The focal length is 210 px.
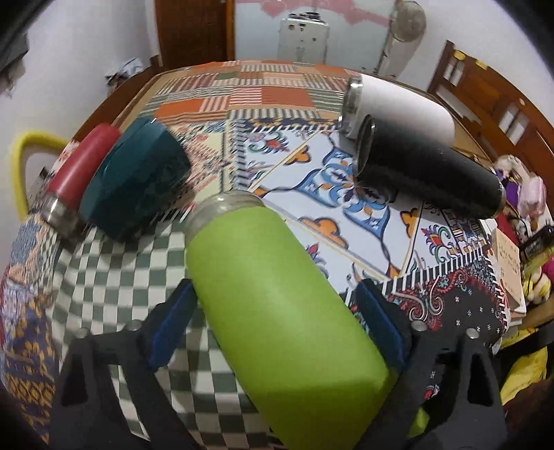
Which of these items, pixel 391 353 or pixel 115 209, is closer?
pixel 391 353

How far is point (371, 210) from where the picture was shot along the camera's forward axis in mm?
180

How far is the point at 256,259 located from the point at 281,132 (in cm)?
19.5

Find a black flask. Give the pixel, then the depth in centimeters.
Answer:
[426, 173], 15.6 centimeters

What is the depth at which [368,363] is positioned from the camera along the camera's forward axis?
6.7cm

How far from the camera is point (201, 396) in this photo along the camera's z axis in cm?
9.2

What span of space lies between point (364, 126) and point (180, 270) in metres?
0.201

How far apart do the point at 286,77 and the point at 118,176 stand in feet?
3.148

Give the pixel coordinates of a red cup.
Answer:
(83, 163)

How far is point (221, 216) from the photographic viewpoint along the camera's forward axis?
0.105 metres

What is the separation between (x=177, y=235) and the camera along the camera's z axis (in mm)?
157

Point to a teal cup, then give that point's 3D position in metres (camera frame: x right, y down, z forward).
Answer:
(139, 180), at (-0.096, -0.029, 0.123)

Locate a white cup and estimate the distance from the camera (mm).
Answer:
[398,107], 171 mm

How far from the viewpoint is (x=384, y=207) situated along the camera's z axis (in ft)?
0.599

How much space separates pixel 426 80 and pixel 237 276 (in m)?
1.970

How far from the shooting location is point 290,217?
170 mm

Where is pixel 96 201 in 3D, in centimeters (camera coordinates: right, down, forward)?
(-12.4, -1.5, 10.6)

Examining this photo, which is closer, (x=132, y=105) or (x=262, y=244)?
(x=262, y=244)

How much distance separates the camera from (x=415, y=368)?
0.046 metres

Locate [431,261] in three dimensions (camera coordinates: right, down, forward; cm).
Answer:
(14.1, 3.5, 15.5)

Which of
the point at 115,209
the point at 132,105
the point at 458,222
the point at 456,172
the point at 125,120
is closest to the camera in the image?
the point at 115,209

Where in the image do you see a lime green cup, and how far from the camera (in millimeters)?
(277, 305), 82 millimeters
